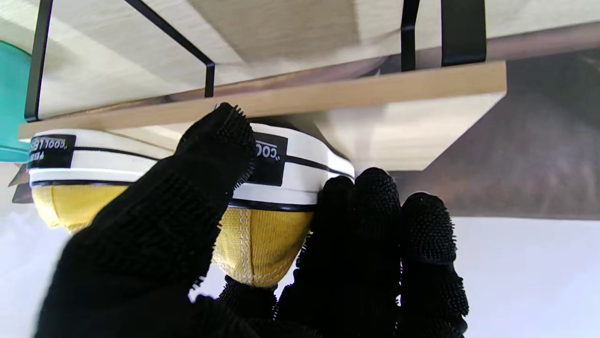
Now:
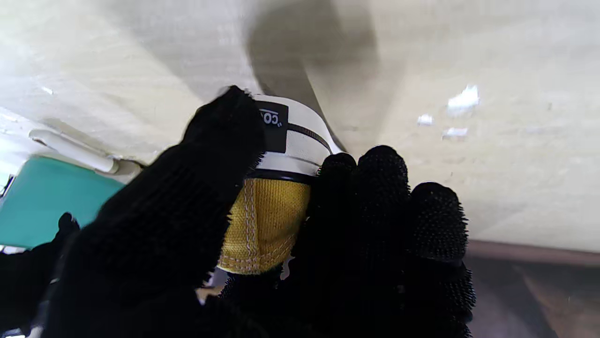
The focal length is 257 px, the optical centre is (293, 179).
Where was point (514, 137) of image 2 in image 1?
out of view
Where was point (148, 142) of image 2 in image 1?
out of view
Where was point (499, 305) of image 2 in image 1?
[573, 122]
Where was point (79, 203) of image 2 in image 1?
out of view
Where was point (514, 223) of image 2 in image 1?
out of view
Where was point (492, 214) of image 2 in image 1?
out of view
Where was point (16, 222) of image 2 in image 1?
out of view
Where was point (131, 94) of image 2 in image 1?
out of view
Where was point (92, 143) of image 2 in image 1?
out of view
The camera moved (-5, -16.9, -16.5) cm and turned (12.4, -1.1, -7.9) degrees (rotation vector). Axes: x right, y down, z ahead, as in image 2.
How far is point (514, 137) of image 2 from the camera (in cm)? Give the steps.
Same point in image 1: out of view, so can't triangulate
Estimated depth ≈ 15.7 cm
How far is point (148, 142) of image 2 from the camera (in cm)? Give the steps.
Same point in image 1: out of view, so can't triangulate
Estimated depth ≈ 29.3 cm
